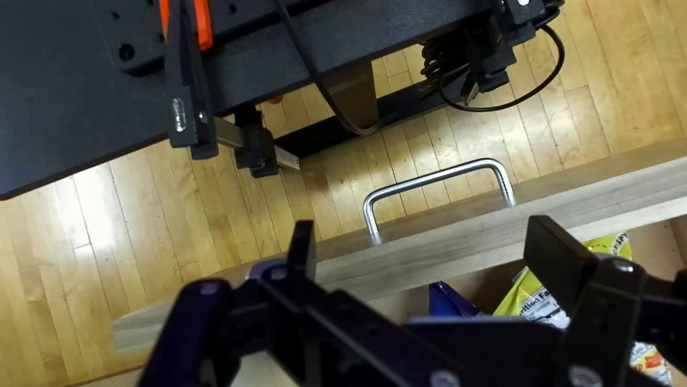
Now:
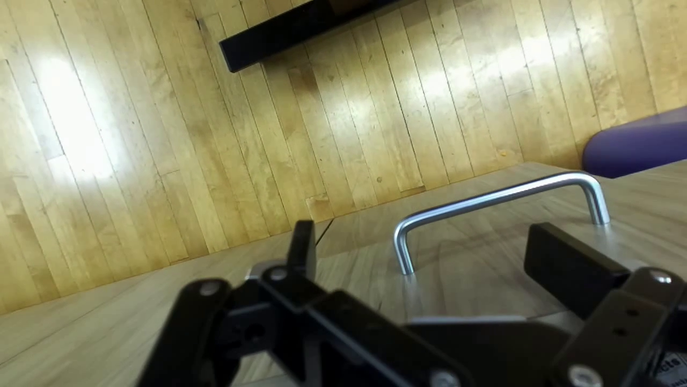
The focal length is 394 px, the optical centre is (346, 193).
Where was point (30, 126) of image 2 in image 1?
[61, 217]
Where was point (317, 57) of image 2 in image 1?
[329, 162]
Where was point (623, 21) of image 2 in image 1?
[595, 139]
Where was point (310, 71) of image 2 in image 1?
[323, 174]
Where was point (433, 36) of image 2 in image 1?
[432, 148]
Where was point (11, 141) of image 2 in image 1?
[41, 230]
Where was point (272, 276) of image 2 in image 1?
on the gripper
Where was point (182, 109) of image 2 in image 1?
[205, 206]
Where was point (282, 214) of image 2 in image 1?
hidden
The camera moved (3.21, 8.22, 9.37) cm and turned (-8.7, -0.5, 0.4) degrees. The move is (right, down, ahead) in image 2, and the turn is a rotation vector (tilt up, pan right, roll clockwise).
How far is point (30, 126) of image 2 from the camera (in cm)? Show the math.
In image 1: (61, 217)
Lens distortion: small
Without the rotation = (61, 217) rotated by (8.7, 0.5, -0.4) degrees = (66, 159)
Parallax in x = 66 - 30 = 36 px
Pixels from centre = 66 - 346 = -280 px
Depth = (focal length * move right - pixels from centre * move ahead) / parallax = (394 * 3.21 - (-280) * 9.37) / 36 = (1264.74 - (-2623.6)) / 36 = 3888.34 / 36 = 108.0 cm
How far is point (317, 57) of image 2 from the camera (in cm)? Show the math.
In image 1: (329, 162)
Lens distortion: small
Without the rotation = (329, 162) rotated by (8.7, 0.5, -0.4) degrees = (332, 101)
Parallax in y = 101 - 57 = 44 px
Pixels from centre = 101 - 193 = -92 px
Depth = (focal length * move down - pixels from centre * move ahead) / parallax = (394 * 8.22 - (-92) * 9.37) / 44 = (3238.68 - (-862.04)) / 44 = 4100.72 / 44 = 93.2 cm
